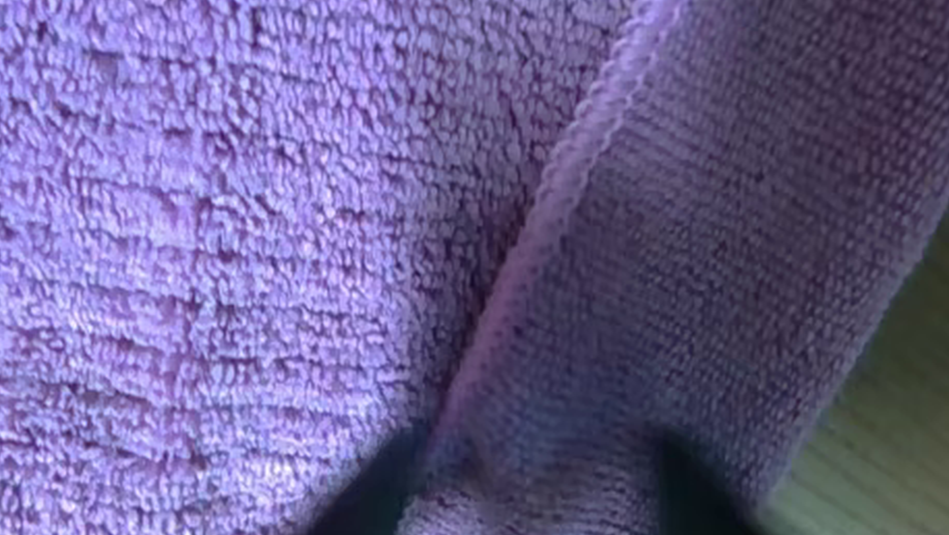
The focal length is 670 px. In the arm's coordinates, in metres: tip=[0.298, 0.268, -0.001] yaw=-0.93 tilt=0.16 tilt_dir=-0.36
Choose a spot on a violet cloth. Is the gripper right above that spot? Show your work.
Violet cloth: at (233, 71)
Where the gripper would land: (513, 449)
Gap right in the image: about -0.033 m
Gap up in the image: about 0.057 m
Image right, in the arm's axes = (cos(yaw), sin(yaw)) = (cos(-0.93), sin(-0.93)) = (0.598, -0.802)
Image up, in the arm's axes = (-sin(yaw), cos(yaw)) = (0.802, 0.598)
Move = gap right * image right + gap up * image up = -0.033 * (0.598, -0.802) + 0.057 * (0.802, 0.598) = (0.026, 0.061) m
Goal = tip + move = (0.298, 0.268) + (0.026, 0.061) = (0.324, 0.329) m
Length of the move = sqrt(0.026^2 + 0.061^2) = 0.066 m
Lined up (within 0.02 m)? 0.066 >= 0.02, so no
